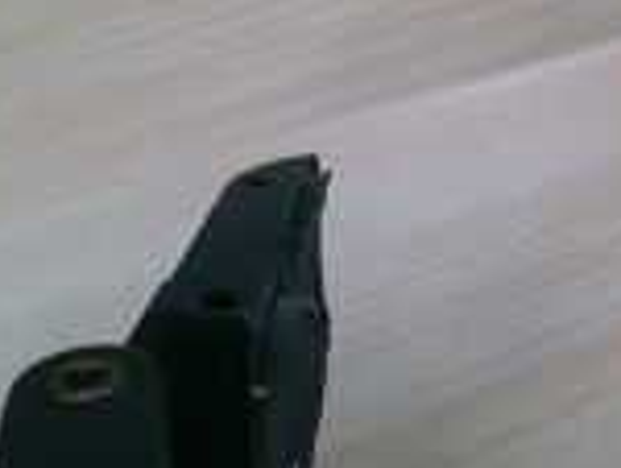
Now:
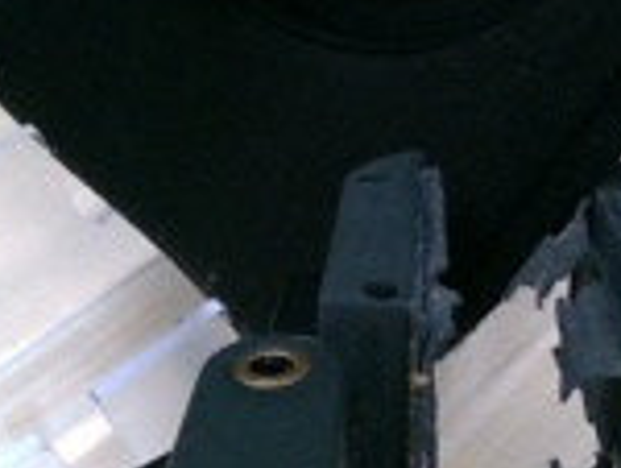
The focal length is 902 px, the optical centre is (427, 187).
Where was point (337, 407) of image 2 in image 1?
on the gripper
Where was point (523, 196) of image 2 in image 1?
moved
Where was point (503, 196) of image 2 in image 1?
moved
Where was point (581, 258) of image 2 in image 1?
on the gripper
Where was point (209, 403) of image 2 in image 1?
on the gripper
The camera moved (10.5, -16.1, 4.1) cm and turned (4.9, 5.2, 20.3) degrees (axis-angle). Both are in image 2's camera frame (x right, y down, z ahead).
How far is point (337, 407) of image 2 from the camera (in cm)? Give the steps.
Match in image 1: it moves with the camera, so can't triangulate
Depth by eye ~ 6.7 cm
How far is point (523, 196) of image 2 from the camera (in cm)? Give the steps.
Match in image 1: it moved, so can't triangulate
Depth by eye ~ 10.0 cm
